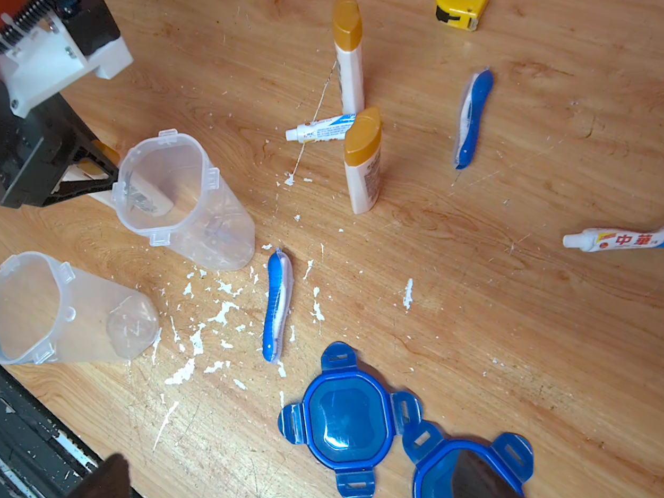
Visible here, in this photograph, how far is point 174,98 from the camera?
0.46m

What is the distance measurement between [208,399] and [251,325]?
83 millimetres

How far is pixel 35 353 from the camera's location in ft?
0.79

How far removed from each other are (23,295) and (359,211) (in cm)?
31.7

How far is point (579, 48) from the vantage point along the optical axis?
1.350 feet

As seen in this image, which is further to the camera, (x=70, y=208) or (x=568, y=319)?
(x=70, y=208)

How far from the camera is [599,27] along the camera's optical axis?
41.5 centimetres

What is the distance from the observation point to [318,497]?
0.31 metres

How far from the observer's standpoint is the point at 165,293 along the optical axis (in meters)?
0.39

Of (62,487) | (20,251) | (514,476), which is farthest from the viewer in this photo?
(20,251)

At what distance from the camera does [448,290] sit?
0.35 metres

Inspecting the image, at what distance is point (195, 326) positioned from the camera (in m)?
0.37

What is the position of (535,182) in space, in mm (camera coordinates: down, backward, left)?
(-59, -376, -195)

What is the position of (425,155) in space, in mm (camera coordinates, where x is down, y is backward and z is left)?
(-92, -397, -96)

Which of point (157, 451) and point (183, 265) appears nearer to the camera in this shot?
point (157, 451)

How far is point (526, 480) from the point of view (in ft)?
0.99

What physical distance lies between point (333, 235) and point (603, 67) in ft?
1.03

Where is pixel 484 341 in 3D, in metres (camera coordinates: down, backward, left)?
(0.079, -0.339, -0.136)

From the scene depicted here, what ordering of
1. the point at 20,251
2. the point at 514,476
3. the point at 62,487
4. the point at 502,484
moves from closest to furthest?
1. the point at 502,484
2. the point at 514,476
3. the point at 62,487
4. the point at 20,251

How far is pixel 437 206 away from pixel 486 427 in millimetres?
196

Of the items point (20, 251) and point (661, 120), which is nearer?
point (661, 120)

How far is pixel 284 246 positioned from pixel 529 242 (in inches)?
9.38

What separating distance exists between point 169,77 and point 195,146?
0.887 feet
